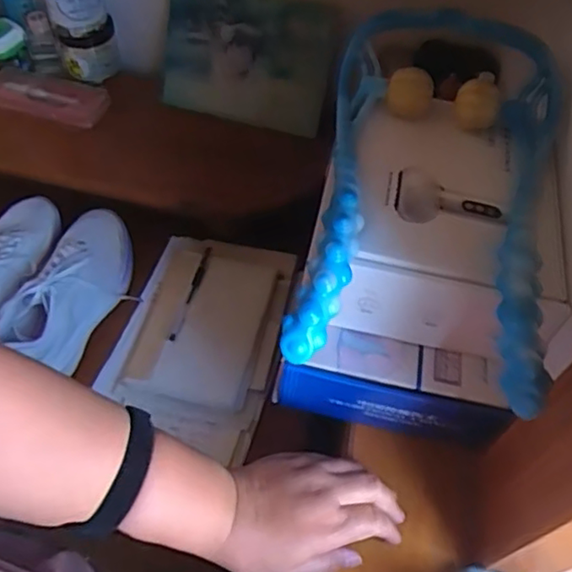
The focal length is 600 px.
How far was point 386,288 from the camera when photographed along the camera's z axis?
17.70 inches

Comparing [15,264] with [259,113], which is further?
[259,113]

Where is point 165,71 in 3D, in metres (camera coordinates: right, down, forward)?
(-0.188, -0.338, 0.906)

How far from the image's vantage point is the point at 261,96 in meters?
0.902

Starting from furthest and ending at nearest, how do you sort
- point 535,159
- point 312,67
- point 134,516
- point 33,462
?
point 312,67 > point 535,159 > point 134,516 > point 33,462

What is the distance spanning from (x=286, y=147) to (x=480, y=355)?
483 mm

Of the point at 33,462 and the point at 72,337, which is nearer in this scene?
the point at 33,462

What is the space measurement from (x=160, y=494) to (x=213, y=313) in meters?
0.420

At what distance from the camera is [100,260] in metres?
0.827

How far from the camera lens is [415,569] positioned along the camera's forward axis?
0.516 metres

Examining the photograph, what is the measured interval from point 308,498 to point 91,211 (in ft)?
1.834

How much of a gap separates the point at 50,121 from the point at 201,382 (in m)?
0.467

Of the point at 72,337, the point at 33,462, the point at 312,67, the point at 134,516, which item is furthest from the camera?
the point at 312,67

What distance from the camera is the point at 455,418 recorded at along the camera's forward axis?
50.6 cm

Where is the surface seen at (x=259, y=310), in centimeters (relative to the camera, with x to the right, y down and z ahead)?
(-3.6, 2.8, 84.0)

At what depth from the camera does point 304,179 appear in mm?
836

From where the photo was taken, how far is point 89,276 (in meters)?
0.809

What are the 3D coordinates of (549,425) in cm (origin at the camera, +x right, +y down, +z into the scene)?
(17.2, 8.8, 40.0)

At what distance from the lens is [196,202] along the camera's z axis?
0.847 m

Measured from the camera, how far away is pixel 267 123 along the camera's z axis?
91.9 centimetres

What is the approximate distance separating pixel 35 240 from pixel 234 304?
285mm

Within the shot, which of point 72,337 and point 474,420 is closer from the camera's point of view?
point 474,420

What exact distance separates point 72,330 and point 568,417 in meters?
0.598
